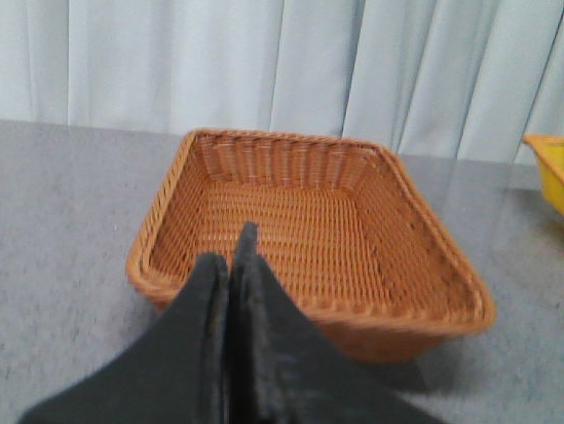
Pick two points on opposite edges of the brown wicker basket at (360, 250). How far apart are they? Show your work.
Physical span ≈ 25.4 cm
Opposite edges: (156, 196), (482, 282)
Apparent span = √((482 − 156)² + (282 − 196)²) = 337 px
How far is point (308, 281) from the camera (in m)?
0.43
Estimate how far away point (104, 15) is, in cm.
72.7
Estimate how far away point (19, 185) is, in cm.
57.9
